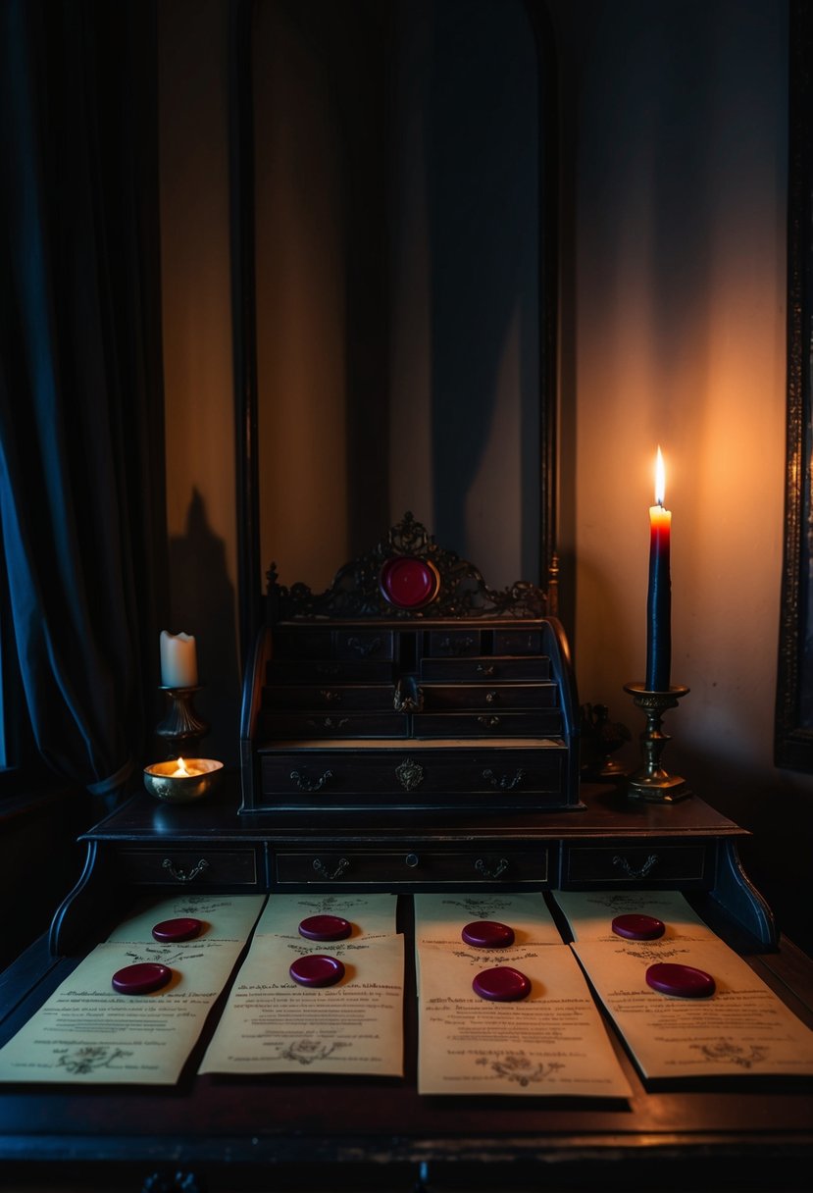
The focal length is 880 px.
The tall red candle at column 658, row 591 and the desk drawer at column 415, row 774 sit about twenty-nine centimetres from each other.
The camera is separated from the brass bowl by eighty centimetres.
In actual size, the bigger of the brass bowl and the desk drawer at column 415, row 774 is the desk drawer.
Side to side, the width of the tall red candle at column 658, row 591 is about two centimetres.
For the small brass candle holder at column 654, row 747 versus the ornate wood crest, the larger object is the ornate wood crest.
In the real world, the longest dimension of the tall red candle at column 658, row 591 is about twenty-three centimetres.
